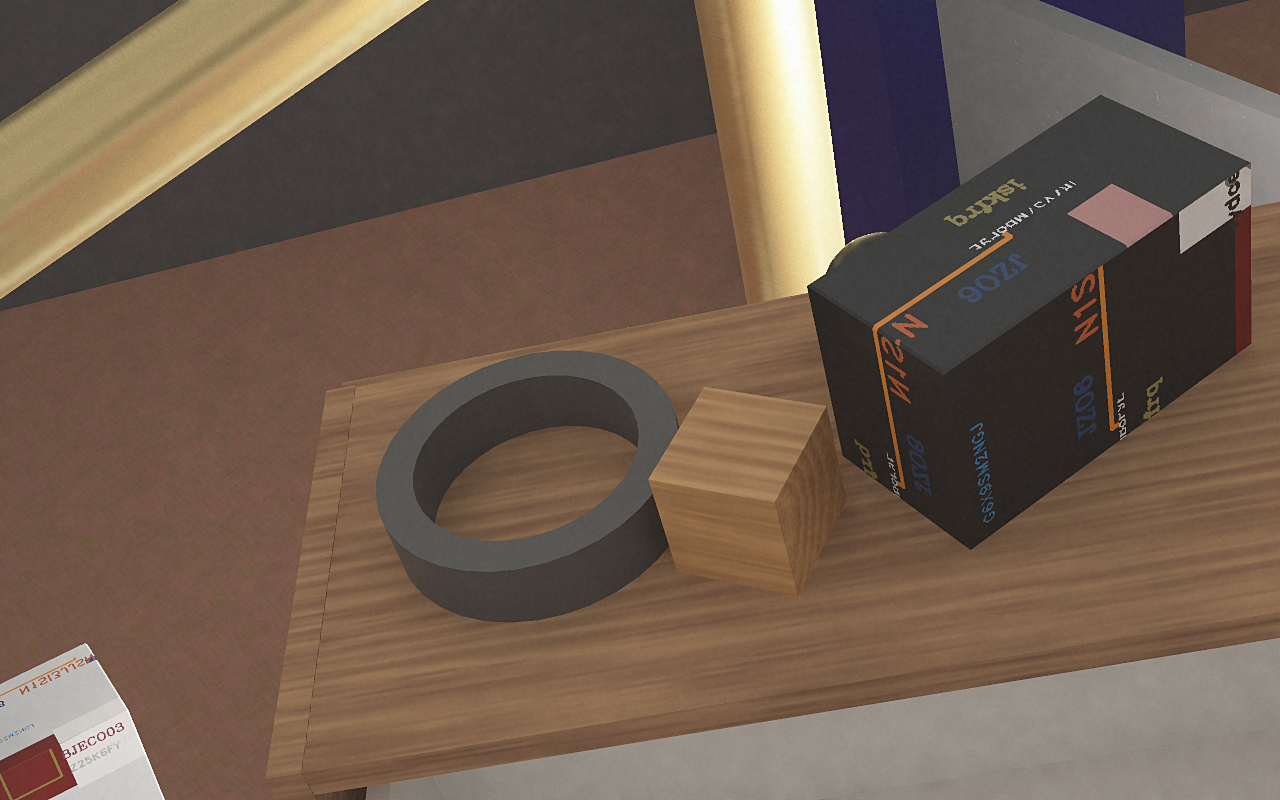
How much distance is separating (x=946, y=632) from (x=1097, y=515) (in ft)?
0.204

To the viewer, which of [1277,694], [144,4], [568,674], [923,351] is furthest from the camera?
[144,4]

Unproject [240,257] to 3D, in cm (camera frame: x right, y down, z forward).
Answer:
(-72.2, -25.8, 327.6)

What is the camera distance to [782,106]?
3.036 feet

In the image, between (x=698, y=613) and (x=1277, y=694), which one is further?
(x=1277, y=694)

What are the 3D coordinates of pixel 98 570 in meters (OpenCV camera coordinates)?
(-0.817, 0.257, 2.734)

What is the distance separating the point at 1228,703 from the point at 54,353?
9.381 ft

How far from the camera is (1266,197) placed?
1156mm

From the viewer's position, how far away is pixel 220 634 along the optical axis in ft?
8.445

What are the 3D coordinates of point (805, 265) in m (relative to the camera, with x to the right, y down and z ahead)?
(0.090, -0.073, 0.990)

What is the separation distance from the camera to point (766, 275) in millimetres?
998

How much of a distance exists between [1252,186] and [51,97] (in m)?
0.755

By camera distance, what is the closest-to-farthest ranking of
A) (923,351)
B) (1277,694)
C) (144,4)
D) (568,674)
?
(923,351)
(568,674)
(1277,694)
(144,4)

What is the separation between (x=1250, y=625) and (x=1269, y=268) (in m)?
0.153

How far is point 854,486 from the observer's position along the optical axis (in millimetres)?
579

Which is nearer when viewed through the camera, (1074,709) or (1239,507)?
(1239,507)

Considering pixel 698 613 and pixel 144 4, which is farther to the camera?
pixel 144 4

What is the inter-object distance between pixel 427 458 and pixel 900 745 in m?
0.188

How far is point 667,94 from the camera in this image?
3164mm

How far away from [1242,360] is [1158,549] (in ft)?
0.280

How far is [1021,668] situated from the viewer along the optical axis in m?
0.519

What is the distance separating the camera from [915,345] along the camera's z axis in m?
0.511

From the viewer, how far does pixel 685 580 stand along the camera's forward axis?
0.565 meters
